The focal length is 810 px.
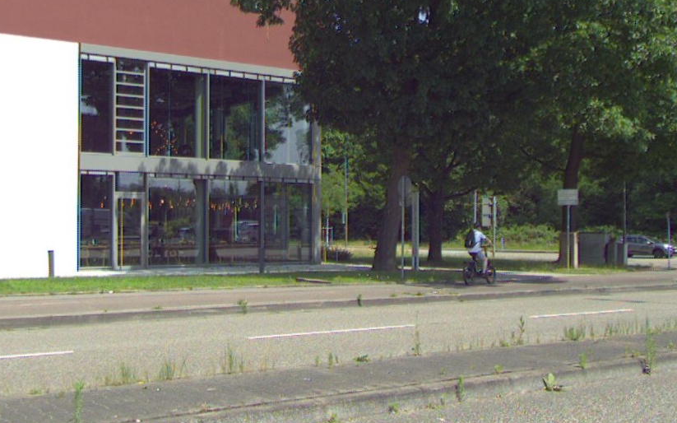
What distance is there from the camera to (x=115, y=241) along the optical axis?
86.3ft

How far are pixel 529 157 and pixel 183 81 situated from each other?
20007mm

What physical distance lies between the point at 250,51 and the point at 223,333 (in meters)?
20.3

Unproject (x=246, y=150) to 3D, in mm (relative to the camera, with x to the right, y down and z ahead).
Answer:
(-4126, -2595, 35541)

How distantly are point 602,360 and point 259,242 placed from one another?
75.1 ft

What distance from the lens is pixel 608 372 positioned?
26.2 ft

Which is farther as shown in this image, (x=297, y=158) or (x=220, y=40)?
(x=297, y=158)

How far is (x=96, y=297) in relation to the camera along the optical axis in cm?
1499

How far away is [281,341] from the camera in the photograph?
10.0 m

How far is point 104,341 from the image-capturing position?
32.7 feet

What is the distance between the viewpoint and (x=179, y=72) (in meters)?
32.6

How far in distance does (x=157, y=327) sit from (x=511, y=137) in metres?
37.1

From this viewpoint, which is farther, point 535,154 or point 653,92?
point 535,154

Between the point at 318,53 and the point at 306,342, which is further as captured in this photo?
the point at 318,53

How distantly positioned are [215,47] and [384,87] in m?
7.85

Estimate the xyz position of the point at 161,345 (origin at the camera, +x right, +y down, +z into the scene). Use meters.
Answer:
(-2.20, 1.59, 9.82)

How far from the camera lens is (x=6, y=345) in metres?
9.76

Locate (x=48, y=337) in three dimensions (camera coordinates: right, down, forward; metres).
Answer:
(-3.84, 1.62, 10.27)

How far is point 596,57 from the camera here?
78.6 feet

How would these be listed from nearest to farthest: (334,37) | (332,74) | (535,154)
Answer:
(334,37), (332,74), (535,154)

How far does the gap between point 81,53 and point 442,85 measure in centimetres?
1152

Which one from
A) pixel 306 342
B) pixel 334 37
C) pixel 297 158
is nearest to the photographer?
pixel 306 342

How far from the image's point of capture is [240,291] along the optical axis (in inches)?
649
